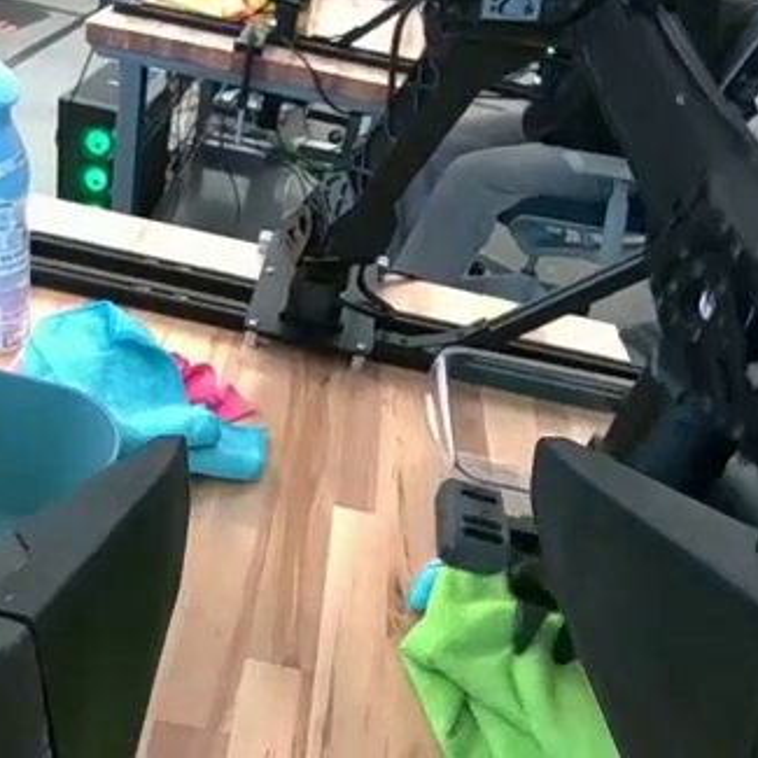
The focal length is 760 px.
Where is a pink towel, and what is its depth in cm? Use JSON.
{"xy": [199, 376], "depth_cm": 65.4}
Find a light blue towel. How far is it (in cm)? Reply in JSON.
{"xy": [96, 353], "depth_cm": 58.9}
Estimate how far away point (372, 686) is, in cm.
47.2
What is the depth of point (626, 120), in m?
0.378
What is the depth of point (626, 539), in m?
0.081
